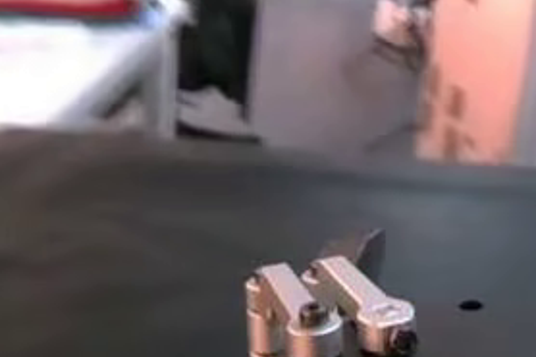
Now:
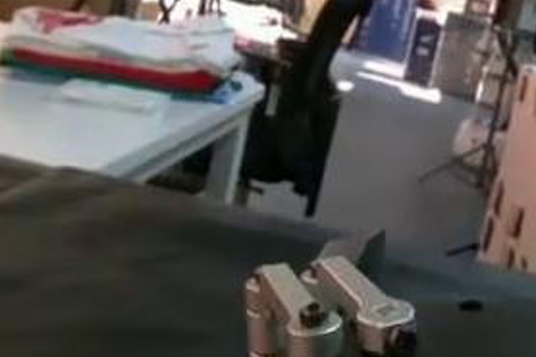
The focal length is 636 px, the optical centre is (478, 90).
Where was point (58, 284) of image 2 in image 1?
[45, 254]
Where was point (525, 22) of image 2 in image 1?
out of view
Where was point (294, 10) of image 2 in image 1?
out of view
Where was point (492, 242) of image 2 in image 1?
[433, 123]
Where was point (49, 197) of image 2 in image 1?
out of view
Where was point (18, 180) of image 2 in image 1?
out of view
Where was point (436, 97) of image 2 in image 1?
out of view
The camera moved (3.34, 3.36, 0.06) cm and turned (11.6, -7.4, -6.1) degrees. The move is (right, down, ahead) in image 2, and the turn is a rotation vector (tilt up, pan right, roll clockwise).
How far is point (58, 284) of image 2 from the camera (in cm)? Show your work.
In image 1: (45, 254)
Lens distortion: too large to triangulate
Depth ≈ 40.4 cm
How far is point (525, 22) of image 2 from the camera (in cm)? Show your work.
In image 1: out of view, so can't triangulate
Depth ≈ 312.6 cm
